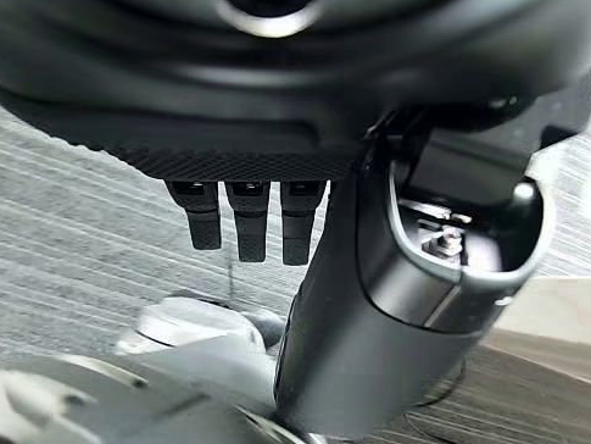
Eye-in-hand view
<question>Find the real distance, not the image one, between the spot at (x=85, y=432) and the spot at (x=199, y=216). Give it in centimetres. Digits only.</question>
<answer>8.7</answer>
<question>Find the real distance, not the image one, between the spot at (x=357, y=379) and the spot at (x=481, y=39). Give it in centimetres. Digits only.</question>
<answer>6.8</answer>
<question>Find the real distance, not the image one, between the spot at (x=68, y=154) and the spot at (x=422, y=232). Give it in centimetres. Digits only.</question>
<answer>61.9</answer>
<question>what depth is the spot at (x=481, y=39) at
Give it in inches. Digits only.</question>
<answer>1.8</answer>
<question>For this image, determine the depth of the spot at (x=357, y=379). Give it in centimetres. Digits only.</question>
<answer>8.2</answer>
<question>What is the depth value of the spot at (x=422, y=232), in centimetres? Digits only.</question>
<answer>6.2</answer>
